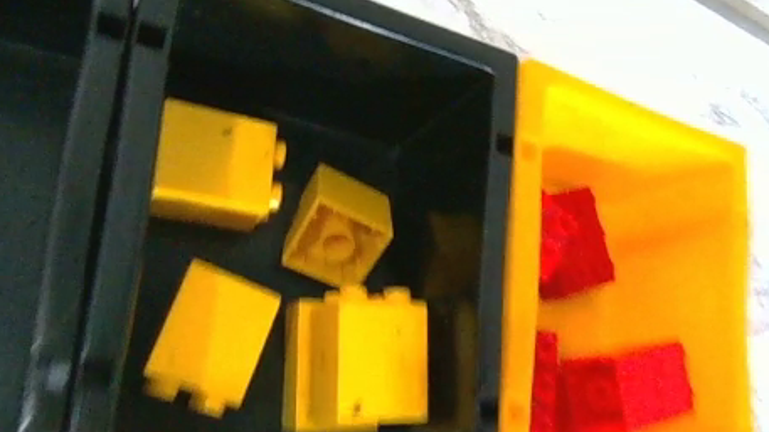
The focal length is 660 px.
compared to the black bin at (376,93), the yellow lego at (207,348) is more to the left in this shot.
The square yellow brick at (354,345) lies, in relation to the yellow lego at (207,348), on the right side of it in the image.
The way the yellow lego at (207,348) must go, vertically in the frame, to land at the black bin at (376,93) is up.
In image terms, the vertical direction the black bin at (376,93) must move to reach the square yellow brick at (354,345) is down.
